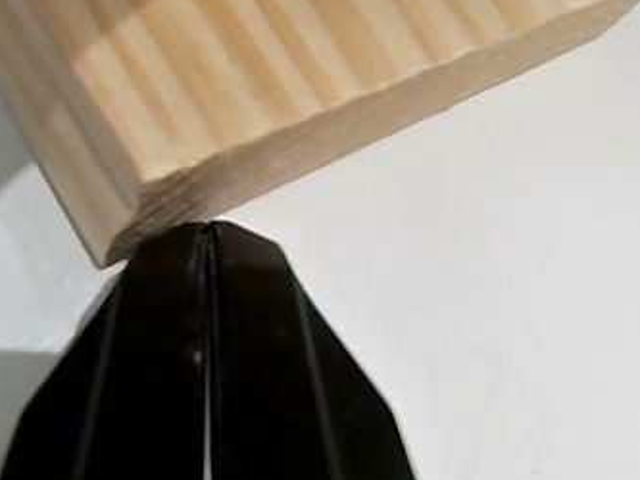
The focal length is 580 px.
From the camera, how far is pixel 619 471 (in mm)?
120

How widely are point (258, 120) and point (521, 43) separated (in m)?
0.07

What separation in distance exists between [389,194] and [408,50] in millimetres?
33

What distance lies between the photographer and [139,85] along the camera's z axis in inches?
2.93

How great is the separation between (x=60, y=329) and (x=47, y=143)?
0.03 m

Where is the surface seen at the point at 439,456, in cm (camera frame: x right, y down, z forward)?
(1.9, 3.6, 10.7)

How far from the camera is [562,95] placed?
15.9 cm

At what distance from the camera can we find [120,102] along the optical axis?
0.237 feet

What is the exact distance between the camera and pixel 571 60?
6.54 inches

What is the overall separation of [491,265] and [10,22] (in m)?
0.10

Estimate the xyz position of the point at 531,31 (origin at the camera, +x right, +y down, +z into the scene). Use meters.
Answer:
(0.040, -0.040, 0.119)

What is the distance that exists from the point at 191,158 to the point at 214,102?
10 millimetres

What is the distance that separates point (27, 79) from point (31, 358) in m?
0.04

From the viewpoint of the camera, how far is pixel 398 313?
0.374ft

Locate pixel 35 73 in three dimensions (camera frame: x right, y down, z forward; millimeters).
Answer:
(-43, -25, 81)

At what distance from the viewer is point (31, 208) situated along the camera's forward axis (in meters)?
0.09

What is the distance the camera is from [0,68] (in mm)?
90

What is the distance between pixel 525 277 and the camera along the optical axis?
0.13 m

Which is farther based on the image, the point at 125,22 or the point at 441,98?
the point at 441,98

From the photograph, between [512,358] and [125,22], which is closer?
[125,22]
